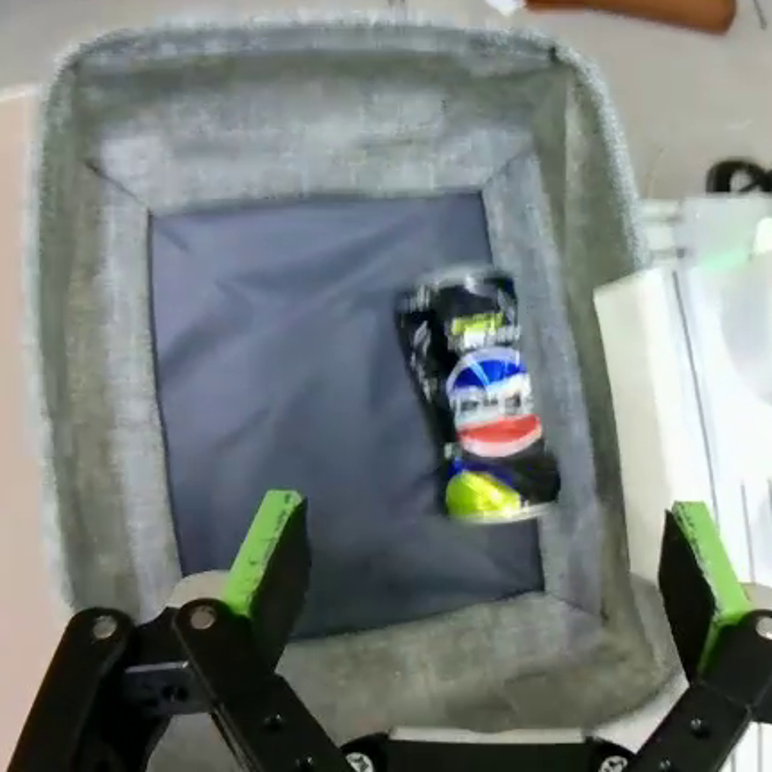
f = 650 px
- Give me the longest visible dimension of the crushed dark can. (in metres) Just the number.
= 0.102
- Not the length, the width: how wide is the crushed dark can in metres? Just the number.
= 0.044
